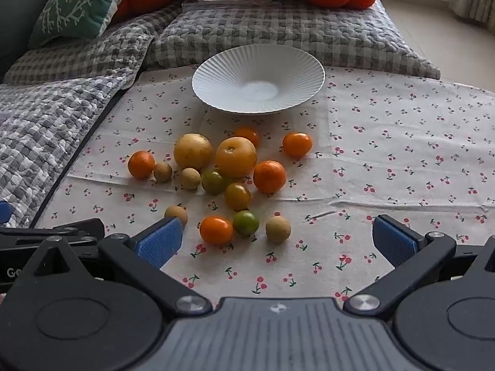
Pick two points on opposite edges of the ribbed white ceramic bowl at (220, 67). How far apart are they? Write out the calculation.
Physical size ≈ 21.2 cm
Opposite edges: (191, 85), (325, 72)
Size in pixels = sqrt((325 - 191)^2 + (85 - 72)^2) = 135 px
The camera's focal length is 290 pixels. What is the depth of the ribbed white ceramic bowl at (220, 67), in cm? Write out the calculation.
Depth = focal length * physical size / size in pixels = 290 * 21.2 / 135 = 45.5 cm
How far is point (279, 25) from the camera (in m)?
0.550
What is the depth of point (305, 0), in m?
0.650
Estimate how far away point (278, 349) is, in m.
0.044
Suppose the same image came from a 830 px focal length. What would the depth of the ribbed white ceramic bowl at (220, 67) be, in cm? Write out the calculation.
Depth = focal length * physical size / size in pixels = 830 * 21.2 / 135 = 130.3 cm
